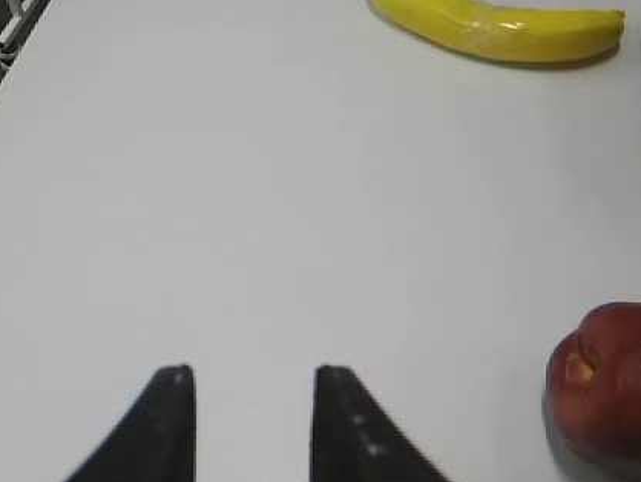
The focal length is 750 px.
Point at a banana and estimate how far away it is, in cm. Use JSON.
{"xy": [497, 17], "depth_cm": 47.0}
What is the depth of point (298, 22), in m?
0.53
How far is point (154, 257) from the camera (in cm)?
41.0
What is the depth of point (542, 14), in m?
0.47
